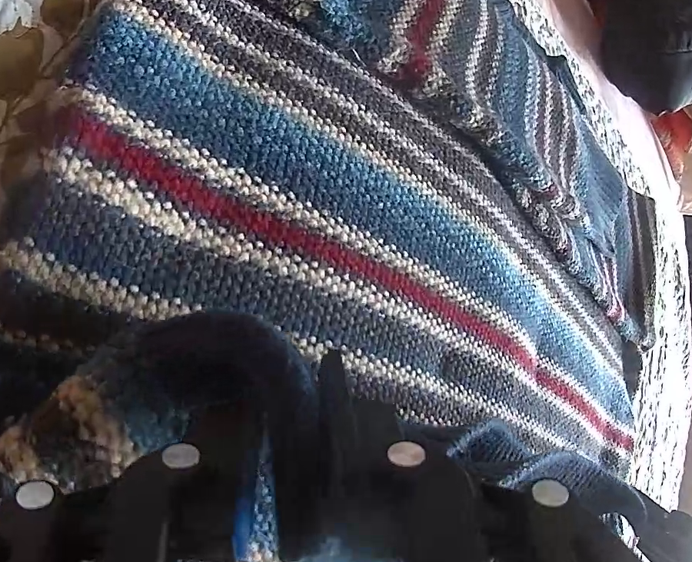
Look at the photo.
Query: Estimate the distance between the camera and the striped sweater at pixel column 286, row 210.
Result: 0.158 m
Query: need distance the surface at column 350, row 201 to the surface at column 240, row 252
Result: 0.053 m
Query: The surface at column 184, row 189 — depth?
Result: 0.132 m
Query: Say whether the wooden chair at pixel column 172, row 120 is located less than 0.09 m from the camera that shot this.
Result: Can't see any wooden chair
